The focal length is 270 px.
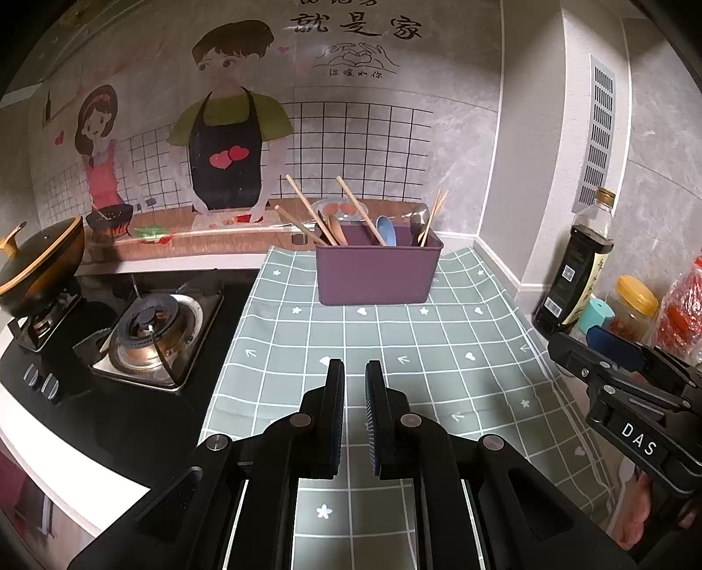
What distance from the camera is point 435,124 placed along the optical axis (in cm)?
42.1

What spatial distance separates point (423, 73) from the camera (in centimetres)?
35.9

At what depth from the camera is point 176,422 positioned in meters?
0.235

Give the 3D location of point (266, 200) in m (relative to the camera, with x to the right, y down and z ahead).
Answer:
(-0.174, -0.196, 0.503)

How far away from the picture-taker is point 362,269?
1.279 feet

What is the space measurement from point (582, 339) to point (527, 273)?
157 millimetres

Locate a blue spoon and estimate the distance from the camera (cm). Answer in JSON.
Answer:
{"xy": [386, 230], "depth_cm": 40.4}

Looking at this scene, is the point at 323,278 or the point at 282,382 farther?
the point at 323,278

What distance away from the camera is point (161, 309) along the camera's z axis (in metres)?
0.339

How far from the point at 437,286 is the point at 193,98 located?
614 millimetres

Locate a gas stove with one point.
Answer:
(148, 333)

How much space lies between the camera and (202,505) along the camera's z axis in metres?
0.041

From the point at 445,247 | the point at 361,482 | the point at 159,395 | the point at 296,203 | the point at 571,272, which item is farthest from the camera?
the point at 445,247

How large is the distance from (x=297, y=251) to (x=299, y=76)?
0.359m

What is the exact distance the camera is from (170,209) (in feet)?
1.606

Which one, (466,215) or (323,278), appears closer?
(323,278)

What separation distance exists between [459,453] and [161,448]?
11.88 inches

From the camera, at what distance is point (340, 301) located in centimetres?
42.1

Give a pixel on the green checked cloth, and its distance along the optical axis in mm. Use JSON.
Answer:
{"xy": [395, 350], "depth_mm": 355}

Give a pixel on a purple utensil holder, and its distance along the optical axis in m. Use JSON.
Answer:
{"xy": [377, 273], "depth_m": 0.396}

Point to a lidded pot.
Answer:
[39, 259]

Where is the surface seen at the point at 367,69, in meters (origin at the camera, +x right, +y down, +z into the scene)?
(0.026, -0.407, 0.356)

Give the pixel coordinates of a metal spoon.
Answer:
(418,219)
